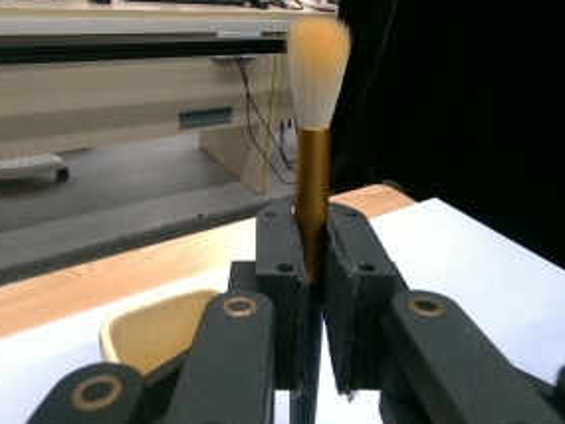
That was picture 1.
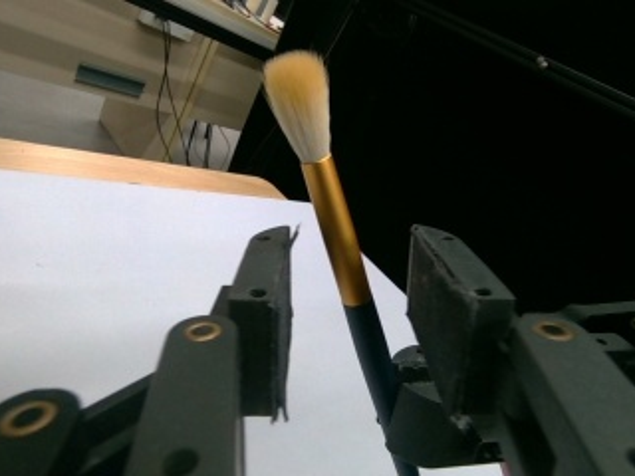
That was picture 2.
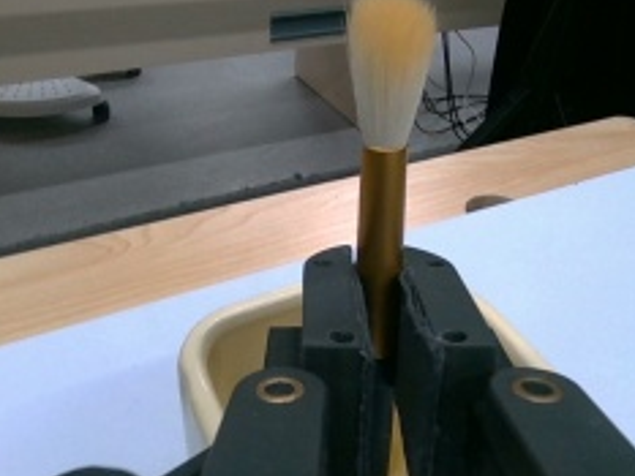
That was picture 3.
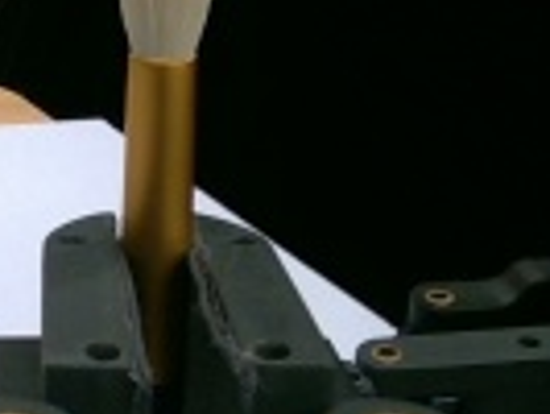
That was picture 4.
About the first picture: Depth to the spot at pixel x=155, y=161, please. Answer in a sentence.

The scene depth at the spot at pixel x=155, y=161 is 2038 mm.

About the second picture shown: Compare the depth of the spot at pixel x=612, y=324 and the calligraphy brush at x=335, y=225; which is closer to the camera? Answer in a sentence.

The spot at pixel x=612, y=324 and the calligraphy brush at x=335, y=225 differ in depth, and the closer of them is the calligraphy brush at x=335, y=225.

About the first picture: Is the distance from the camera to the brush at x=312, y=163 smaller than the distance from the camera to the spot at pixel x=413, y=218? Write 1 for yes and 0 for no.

1

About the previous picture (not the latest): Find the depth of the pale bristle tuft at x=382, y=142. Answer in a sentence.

The camera's distance to the pale bristle tuft at x=382, y=142 comes out to 95 mm.

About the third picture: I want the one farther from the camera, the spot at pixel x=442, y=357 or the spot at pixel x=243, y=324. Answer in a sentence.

Of the spot at pixel x=442, y=357 and the spot at pixel x=243, y=324, the more remote from the camera is the spot at pixel x=243, y=324.

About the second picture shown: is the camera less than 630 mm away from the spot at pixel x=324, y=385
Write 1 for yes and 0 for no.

1

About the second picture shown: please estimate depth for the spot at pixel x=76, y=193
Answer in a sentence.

By my estimate, the spot at pixel x=76, y=193 is 371 mm from the camera.

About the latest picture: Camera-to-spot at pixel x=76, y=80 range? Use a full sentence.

The camera's distance to the spot at pixel x=76, y=80 comes out to 1543 mm.

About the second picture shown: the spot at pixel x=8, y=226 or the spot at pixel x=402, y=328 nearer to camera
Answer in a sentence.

Depth-wise, of the spot at pixel x=8, y=226 and the spot at pixel x=402, y=328, the nearer is the spot at pixel x=8, y=226.

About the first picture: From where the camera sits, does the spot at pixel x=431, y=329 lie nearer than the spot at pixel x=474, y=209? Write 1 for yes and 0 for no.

1

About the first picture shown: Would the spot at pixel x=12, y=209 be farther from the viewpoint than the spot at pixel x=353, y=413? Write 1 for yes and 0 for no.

1

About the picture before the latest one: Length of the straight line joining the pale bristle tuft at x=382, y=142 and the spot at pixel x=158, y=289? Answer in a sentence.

The distance separating the pale bristle tuft at x=382, y=142 and the spot at pixel x=158, y=289 is roughly 271 mm.

